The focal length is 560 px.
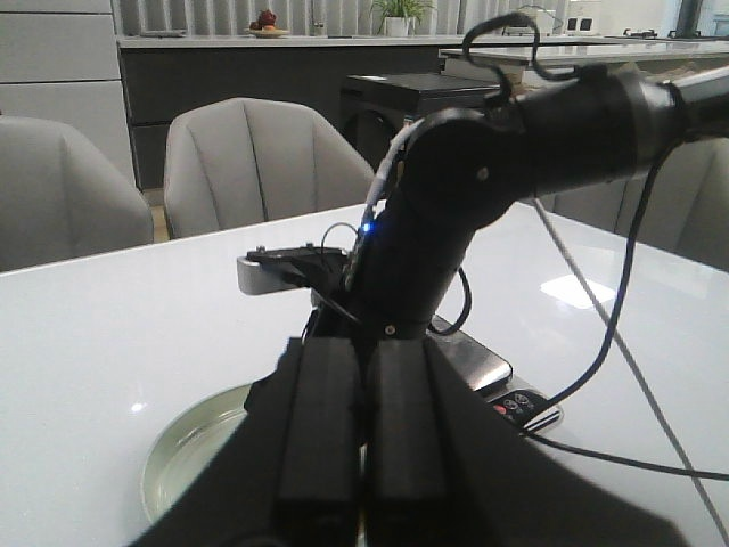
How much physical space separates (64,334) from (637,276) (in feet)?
2.50

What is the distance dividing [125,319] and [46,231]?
0.49 meters

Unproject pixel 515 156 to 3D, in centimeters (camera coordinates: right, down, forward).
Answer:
(7.7, -4.7, 28.6)

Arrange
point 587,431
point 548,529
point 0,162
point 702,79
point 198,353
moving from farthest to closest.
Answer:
1. point 0,162
2. point 198,353
3. point 587,431
4. point 702,79
5. point 548,529

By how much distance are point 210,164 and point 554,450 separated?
0.95m

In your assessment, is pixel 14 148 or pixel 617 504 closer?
pixel 617 504

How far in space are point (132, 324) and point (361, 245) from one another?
0.45 m

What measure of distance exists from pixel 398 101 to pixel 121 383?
6.140ft

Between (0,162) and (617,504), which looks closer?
(617,504)

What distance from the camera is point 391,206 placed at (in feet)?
1.02

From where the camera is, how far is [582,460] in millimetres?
476

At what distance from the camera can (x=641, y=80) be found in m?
0.28

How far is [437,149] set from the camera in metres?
0.29

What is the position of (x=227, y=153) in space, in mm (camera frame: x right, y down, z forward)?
(-307, -211, 1245)

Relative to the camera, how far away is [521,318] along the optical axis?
2.283 ft

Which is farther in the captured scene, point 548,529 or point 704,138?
point 704,138

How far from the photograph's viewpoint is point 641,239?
120.7 centimetres

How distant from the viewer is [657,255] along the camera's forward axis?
889mm

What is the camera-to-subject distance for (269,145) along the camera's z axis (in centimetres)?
129.8

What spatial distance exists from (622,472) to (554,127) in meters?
0.33

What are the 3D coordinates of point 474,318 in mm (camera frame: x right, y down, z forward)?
(135, 87, 694)

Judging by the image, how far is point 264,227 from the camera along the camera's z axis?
38.35 inches

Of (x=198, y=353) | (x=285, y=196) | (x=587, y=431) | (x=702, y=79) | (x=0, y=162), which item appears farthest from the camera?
(x=285, y=196)
